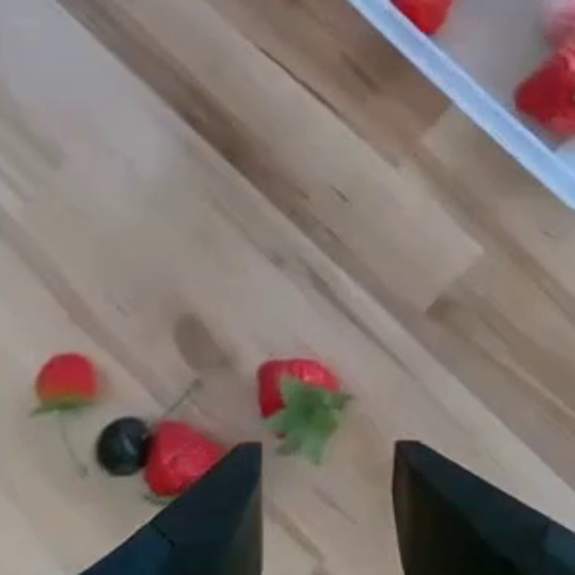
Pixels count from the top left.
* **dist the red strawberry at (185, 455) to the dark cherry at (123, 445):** 3cm
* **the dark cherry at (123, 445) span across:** 2cm
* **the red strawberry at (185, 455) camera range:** 26cm
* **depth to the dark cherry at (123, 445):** 27cm
